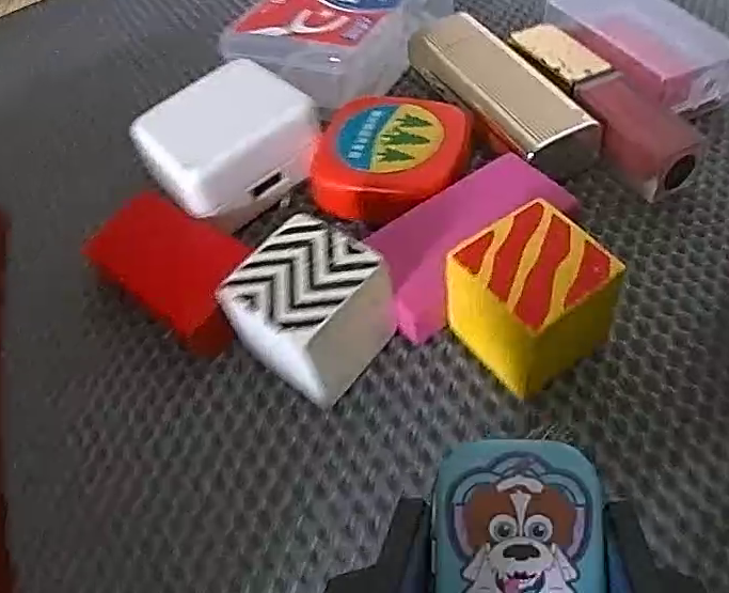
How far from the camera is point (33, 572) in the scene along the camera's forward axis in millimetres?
152

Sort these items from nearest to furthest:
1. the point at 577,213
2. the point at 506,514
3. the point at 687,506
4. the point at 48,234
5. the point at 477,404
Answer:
the point at 506,514 < the point at 687,506 < the point at 477,404 < the point at 577,213 < the point at 48,234

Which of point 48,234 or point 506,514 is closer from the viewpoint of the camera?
point 506,514

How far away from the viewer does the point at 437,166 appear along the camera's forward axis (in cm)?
19.4

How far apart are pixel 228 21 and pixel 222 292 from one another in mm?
184

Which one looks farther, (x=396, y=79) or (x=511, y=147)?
(x=396, y=79)

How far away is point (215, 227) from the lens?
19.8 centimetres

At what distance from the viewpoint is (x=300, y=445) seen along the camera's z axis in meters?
0.163

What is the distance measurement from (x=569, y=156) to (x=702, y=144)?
0.045m

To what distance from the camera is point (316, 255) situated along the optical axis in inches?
6.45

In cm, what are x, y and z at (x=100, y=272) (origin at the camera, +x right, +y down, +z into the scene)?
(-8.8, -0.8, 20.7)

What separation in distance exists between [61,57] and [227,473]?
0.822ft

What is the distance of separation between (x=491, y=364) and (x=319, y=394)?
0.145 feet

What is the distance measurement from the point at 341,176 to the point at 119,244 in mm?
73

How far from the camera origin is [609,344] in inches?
6.54

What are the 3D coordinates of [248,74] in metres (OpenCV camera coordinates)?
(-0.042, -0.074, 0.214)

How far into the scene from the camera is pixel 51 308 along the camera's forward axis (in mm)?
203

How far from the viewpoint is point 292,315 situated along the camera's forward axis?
0.509 ft

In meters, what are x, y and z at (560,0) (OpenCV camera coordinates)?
(0.072, -0.119, 0.236)

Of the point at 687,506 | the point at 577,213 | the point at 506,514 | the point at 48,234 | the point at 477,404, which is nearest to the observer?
the point at 506,514

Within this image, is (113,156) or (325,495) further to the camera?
(113,156)

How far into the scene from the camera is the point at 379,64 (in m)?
0.231

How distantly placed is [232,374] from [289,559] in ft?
0.178
